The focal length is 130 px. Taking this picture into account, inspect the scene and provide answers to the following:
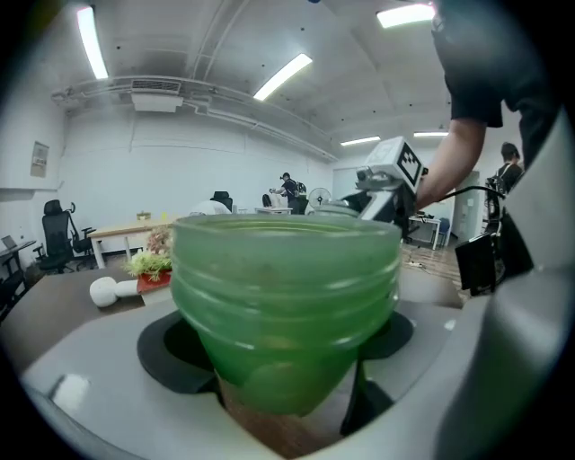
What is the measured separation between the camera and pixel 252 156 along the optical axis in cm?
336.9

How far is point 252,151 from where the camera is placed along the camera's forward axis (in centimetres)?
332.4

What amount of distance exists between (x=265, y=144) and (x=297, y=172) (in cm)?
147.9

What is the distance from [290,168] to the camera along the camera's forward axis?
425.0cm

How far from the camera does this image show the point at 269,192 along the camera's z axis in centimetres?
389.1

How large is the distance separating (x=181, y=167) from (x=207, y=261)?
3409mm

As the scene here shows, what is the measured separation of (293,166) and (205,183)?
110.59 inches

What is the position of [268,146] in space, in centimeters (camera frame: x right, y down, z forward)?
(-48.7, -235.2, 359.8)

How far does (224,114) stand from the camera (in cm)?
218.8

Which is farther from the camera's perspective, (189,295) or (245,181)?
(245,181)

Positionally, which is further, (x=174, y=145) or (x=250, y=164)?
(x=250, y=164)

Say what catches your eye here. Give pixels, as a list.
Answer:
- cup [287, 306]

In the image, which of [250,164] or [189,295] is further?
[250,164]

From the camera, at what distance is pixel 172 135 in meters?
2.048

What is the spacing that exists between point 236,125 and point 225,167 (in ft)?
3.946

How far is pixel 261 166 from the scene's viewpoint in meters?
3.596

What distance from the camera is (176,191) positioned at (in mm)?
2381

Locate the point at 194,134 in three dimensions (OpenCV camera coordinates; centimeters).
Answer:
(-202.3, -208.8, 234.1)
